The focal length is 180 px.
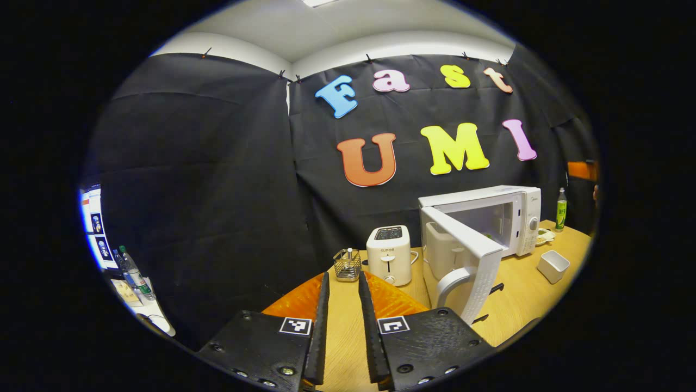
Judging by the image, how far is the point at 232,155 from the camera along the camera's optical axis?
0.615 metres

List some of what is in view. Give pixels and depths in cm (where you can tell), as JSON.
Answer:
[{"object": "wire holder", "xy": [347, 264]}, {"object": "green bottle", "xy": [560, 209]}, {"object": "counter", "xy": [516, 300]}, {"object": "microwave oven", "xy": [514, 209]}, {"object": "small white tub", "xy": [552, 266]}, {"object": "white toaster", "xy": [388, 254], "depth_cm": 40.8}]

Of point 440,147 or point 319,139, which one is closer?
point 440,147

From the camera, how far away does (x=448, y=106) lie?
2.331ft

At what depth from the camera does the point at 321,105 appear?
89.9 centimetres

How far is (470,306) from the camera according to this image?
0.119 m

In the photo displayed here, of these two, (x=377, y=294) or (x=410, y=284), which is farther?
(x=410, y=284)

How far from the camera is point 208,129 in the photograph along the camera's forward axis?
504 mm

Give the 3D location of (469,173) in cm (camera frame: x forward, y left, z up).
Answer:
(71.2, -62.1, 14.2)

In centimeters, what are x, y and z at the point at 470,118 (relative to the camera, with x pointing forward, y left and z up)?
(67.7, -68.0, 49.2)

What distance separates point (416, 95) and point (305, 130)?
68.1 cm

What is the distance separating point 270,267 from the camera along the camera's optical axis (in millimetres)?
700

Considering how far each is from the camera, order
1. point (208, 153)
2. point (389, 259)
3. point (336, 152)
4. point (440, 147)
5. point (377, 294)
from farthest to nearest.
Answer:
point (336, 152)
point (440, 147)
point (208, 153)
point (389, 259)
point (377, 294)

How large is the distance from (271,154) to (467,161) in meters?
0.998

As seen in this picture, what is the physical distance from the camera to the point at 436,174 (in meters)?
0.769

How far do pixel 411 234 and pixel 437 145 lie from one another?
0.526 m

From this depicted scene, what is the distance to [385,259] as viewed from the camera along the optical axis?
40.3 cm

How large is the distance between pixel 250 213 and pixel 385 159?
0.695 meters
